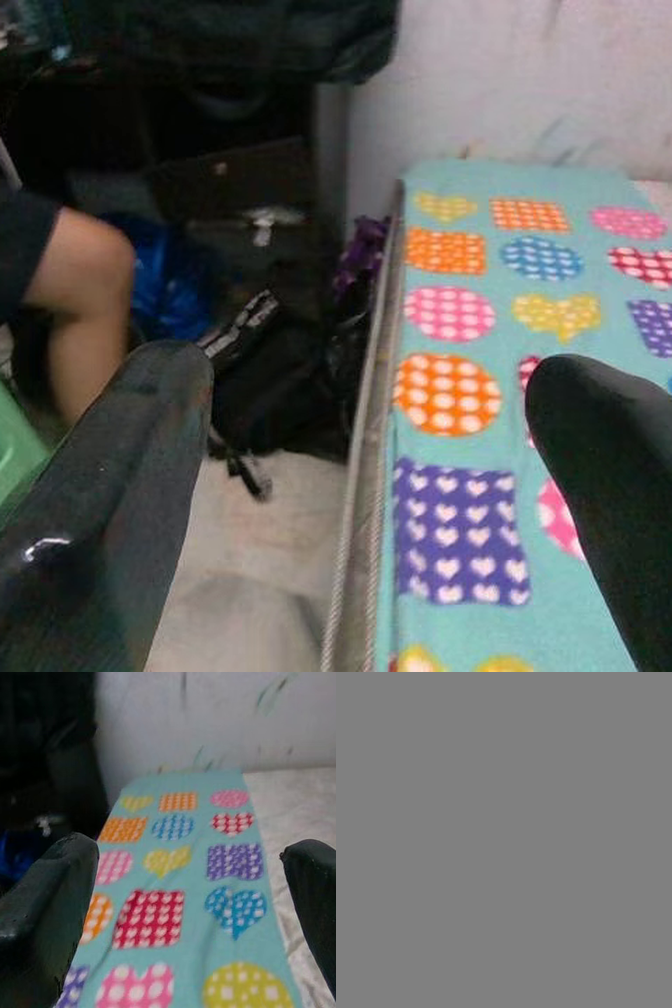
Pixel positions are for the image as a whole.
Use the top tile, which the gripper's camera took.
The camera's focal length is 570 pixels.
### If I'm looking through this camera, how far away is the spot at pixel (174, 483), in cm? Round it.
around 8 cm

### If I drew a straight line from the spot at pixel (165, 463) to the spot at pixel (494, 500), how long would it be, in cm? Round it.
around 50 cm

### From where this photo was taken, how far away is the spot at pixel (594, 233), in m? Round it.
around 0.99 m

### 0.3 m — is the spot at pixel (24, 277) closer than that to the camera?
no

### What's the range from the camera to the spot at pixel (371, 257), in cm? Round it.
around 121 cm

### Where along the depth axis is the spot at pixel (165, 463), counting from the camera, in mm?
around 75 mm

